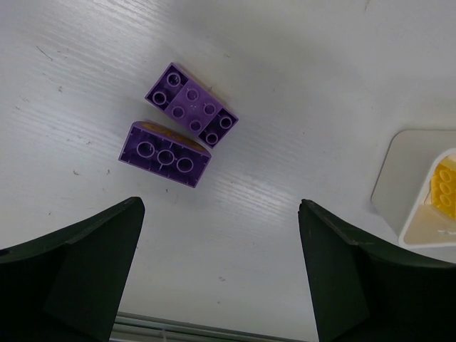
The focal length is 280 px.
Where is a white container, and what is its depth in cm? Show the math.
Location: (401, 197)
Endpoints: (413, 130), (413, 247)
Apparent size = 247 − 130 = 117 px
Actual size ≈ 10.5 cm
Distance = focal length × actual size / apparent size = 280 × 10.5 / 117 = 25.1 cm
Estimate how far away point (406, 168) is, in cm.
23.8
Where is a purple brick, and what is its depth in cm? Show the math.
Location: (154, 147)
Endpoints: (126, 137), (205, 167)
Apparent size = √((205 − 126)² + (167 − 137)²) = 85 px
Actual size ≈ 6.3 cm
Distance = focal length × actual size / apparent size = 280 × 6.3 / 85 = 20.8 cm
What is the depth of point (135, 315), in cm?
32.4
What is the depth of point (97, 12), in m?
0.181
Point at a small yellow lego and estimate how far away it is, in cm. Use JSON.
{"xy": [444, 178], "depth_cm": 26.9}
